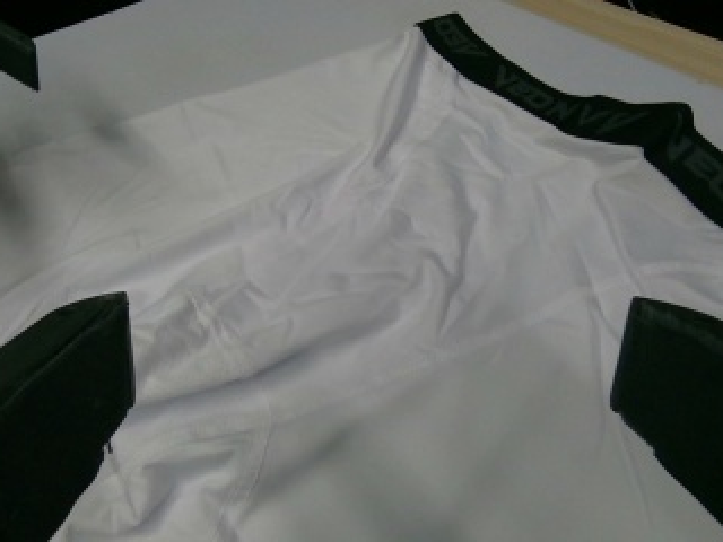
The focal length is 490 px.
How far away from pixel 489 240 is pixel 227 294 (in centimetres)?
12.9

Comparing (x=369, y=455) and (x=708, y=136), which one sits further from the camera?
(x=708, y=136)

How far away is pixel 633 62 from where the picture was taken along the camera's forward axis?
0.342 meters

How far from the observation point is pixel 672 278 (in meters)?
0.227

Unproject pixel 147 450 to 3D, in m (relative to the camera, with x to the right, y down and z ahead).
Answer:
(-0.082, 0.069, 0.182)

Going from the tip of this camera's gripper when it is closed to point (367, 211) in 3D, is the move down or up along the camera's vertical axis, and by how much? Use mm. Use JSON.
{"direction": "up", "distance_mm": 38}

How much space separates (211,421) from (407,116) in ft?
0.713

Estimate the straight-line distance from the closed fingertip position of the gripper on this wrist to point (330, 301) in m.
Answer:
0.114

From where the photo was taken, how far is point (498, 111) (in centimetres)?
30.7

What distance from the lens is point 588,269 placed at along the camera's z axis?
23.1 cm

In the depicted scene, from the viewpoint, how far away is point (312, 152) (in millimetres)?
293

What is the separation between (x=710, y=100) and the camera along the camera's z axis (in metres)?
0.313

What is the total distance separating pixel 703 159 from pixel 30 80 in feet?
1.114

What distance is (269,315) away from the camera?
22.1 cm

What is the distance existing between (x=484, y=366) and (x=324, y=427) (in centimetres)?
6.9

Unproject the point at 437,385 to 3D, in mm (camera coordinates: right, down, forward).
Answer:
(30, 46, 199)

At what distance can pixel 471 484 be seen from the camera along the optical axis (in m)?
0.176

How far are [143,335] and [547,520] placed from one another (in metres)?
0.167

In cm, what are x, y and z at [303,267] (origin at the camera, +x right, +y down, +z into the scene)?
(-2.8, -0.2, 23.8)

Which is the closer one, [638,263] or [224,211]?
[638,263]

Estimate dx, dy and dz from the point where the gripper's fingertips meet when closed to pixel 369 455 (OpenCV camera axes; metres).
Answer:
(0.003, 0.062, 0.070)

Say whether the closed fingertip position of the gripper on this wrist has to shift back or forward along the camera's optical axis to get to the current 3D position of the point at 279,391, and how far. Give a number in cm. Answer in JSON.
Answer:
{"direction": "forward", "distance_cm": 8.5}

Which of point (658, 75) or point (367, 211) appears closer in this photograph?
point (367, 211)

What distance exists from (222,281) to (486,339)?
0.124 metres

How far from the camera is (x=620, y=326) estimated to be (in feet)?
0.699

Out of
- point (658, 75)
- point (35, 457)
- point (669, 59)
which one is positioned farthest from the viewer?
point (669, 59)

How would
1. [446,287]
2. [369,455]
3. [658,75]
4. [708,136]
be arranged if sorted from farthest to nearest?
[658,75] → [708,136] → [446,287] → [369,455]
